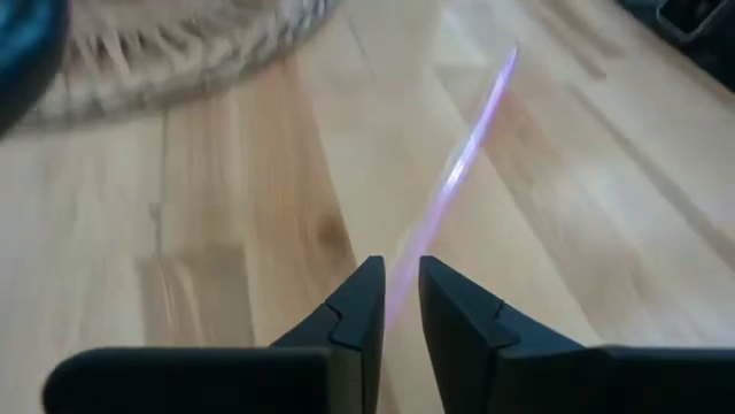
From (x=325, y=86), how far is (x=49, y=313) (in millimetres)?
171

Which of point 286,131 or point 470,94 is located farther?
point 470,94

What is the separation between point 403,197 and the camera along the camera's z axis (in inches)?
7.22

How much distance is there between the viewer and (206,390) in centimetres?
3.6

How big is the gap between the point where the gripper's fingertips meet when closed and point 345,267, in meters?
0.05

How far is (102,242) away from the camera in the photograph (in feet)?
0.48

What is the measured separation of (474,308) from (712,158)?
26.7 centimetres

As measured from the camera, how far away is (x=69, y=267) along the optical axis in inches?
5.50

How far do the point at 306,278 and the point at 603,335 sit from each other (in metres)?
0.13

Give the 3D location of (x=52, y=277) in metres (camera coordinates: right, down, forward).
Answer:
(-0.118, 0.025, 0.137)

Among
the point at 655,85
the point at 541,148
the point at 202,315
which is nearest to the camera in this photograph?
the point at 202,315

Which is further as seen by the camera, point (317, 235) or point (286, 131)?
point (286, 131)

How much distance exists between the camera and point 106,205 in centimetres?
15.8

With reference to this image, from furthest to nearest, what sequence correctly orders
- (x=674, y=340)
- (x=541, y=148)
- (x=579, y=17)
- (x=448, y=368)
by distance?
(x=579, y=17), (x=541, y=148), (x=674, y=340), (x=448, y=368)

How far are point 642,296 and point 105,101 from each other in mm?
277

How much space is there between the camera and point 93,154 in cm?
17.2

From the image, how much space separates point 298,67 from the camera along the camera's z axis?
0.23 metres

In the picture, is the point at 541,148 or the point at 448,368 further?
the point at 541,148

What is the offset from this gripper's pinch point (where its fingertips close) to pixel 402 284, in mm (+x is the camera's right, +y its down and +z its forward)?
(3, 12, 46)

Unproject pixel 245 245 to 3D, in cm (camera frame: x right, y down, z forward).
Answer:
(-5.2, 1.5, 15.6)

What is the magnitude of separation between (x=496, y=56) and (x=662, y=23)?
0.17m

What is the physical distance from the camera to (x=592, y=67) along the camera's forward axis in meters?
0.29

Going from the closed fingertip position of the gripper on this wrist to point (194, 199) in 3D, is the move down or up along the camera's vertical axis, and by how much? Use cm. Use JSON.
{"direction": "up", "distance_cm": 2.4}

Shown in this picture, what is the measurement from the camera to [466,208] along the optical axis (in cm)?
18.5

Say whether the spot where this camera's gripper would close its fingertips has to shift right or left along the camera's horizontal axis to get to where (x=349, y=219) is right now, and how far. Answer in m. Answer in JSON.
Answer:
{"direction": "left", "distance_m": 0.019}

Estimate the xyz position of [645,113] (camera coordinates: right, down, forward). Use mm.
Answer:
(195, -69, 260)

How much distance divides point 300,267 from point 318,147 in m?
0.07
